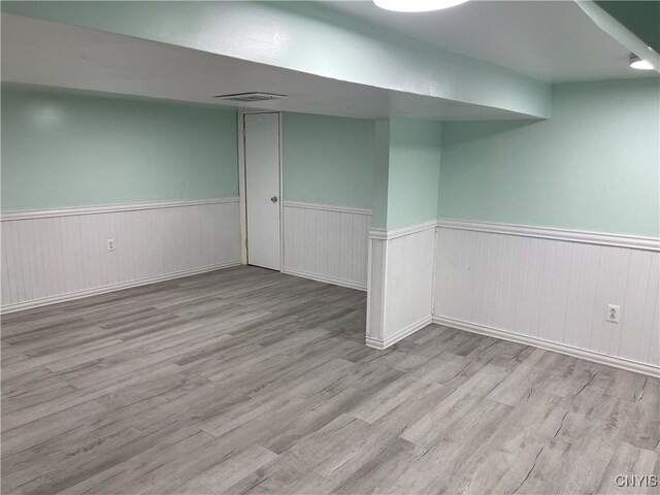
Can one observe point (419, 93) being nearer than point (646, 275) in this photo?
Yes

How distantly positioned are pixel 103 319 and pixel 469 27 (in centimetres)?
370

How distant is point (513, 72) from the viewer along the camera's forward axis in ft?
9.35

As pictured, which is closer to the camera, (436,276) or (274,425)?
(274,425)

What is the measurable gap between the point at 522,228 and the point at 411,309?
106 cm

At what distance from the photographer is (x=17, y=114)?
13.6 ft

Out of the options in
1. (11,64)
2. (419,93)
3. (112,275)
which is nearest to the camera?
(11,64)

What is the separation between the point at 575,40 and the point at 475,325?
2.45 m

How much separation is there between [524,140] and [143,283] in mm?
4004

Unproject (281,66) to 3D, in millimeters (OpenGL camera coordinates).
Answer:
(-150, 555, -1466)

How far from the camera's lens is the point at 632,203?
10.4ft

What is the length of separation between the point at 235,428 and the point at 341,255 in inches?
113

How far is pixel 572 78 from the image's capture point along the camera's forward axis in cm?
315

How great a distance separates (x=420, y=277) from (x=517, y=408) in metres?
1.39

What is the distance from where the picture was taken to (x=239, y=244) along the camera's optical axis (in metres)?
6.12

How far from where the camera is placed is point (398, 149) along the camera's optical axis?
3.47 metres

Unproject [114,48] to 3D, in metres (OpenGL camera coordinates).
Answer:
(-0.57, 0.52, -1.26)

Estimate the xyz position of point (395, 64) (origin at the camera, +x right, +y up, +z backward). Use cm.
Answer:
(27, 75, -195)

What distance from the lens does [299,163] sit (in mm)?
5398

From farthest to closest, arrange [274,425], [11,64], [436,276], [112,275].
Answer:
[112,275]
[436,276]
[274,425]
[11,64]

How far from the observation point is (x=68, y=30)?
3.48ft

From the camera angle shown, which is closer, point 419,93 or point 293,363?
point 419,93

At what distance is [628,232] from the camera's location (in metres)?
3.20
